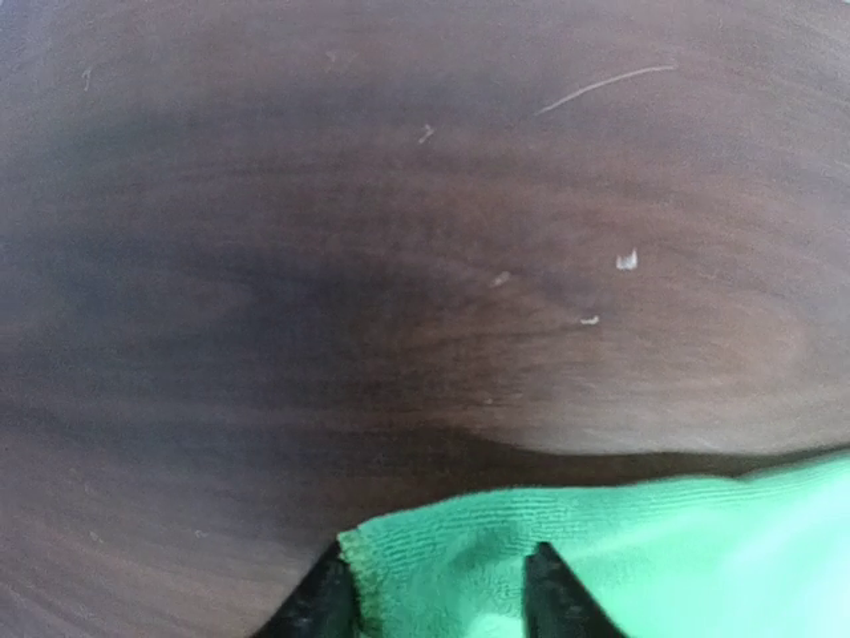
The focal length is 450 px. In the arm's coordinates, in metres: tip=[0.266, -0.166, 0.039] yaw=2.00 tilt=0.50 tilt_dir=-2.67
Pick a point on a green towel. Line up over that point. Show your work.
Green towel: at (697, 557)
Where the gripper would land: (441, 552)
Offset right in the picture ≈ 0.079 m
Offset up in the picture ≈ -0.015 m
Picture right, in the arm's axes = (cos(yaw), sin(yaw)) = (cos(2.00), sin(2.00)) = (-0.416, 0.909)
Picture up, in the arm's axes = (-sin(yaw), cos(yaw)) = (-0.909, -0.416)
Move = offset right · picture right + offset up · picture up = 0.079 · (-0.416, 0.909) + (-0.015) · (-0.909, -0.416) = (-0.019, 0.078) m
Goal = tip + move = (0.266, -0.166) + (-0.019, 0.078) = (0.247, -0.088) m
Length of the move = √((-0.019)² + 0.078²) = 0.080 m
Lined up before the move (within 0.02 m)? 0.080 ≥ 0.02, so no
